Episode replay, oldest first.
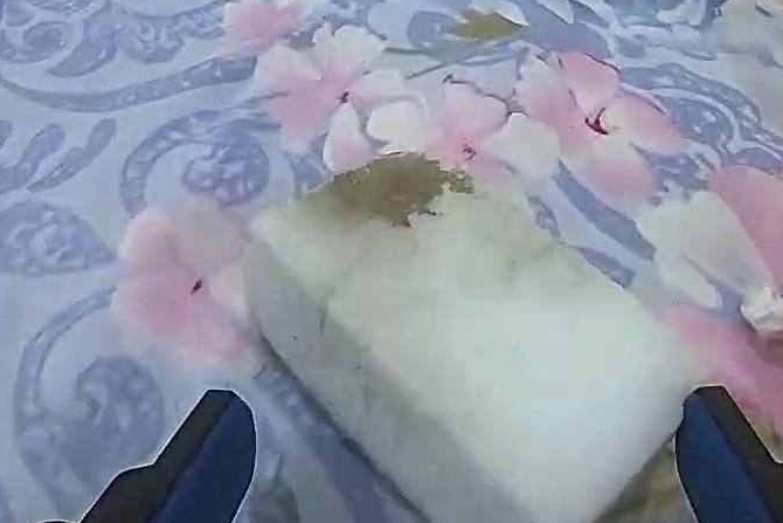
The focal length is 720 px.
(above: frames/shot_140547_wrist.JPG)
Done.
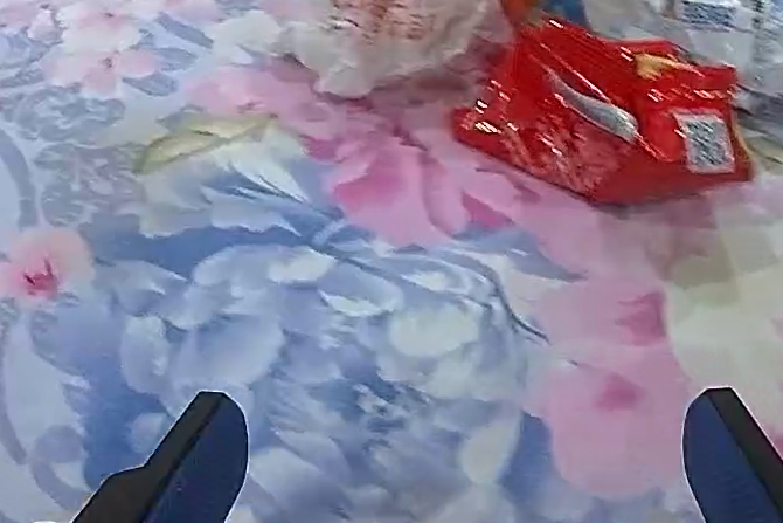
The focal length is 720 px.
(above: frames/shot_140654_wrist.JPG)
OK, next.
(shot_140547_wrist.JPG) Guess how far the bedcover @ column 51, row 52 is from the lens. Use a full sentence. The photo places the bedcover @ column 51, row 52 at a depth of 190 mm.
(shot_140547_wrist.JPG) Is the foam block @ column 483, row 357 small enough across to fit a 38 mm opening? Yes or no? No
